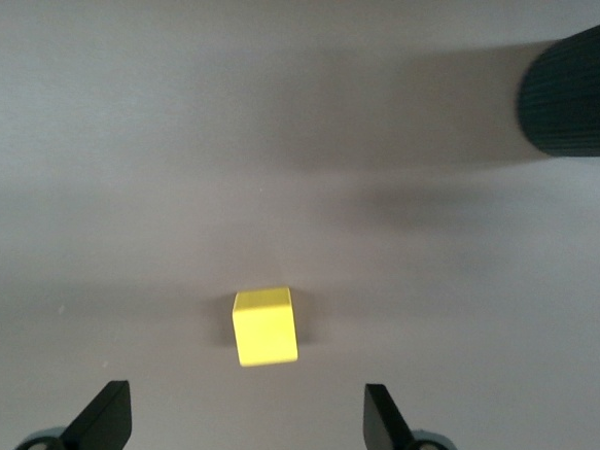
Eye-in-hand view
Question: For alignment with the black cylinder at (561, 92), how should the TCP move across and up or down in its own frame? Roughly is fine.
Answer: Right by 22 centimeters; up by 16 centimeters

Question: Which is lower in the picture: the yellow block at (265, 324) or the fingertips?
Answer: The fingertips

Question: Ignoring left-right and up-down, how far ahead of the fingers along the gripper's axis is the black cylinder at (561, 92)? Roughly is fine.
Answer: 14 centimeters

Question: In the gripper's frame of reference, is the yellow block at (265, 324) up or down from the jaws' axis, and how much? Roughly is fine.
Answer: Down by 2 centimeters

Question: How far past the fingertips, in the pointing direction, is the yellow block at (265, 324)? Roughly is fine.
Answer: 16 centimeters

